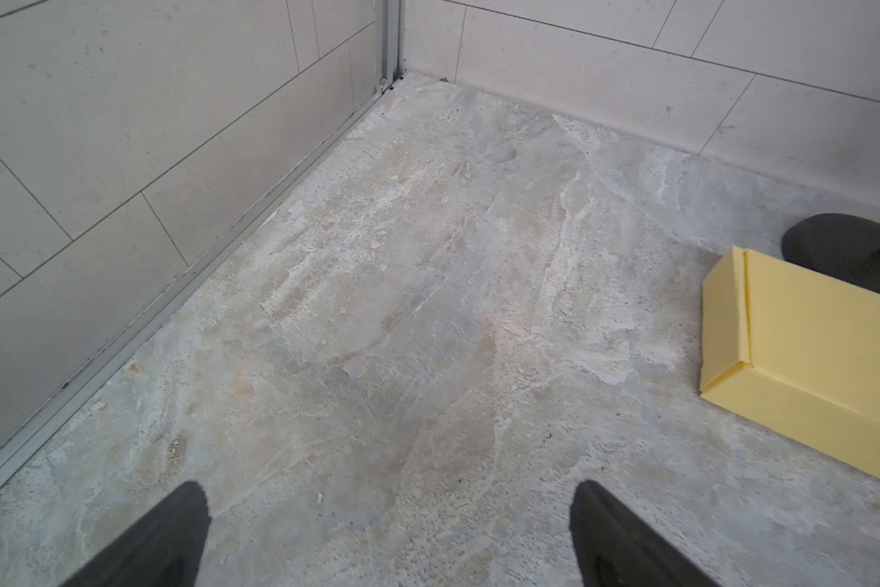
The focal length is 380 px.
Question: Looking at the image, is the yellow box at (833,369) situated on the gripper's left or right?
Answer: My answer: right.

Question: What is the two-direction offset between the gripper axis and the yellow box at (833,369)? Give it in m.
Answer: You'd move 0.272 m right and 0.059 m down.

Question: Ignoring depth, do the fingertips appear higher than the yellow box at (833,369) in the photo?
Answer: No.

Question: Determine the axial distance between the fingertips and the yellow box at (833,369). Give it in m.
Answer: Estimated 0.119 m.

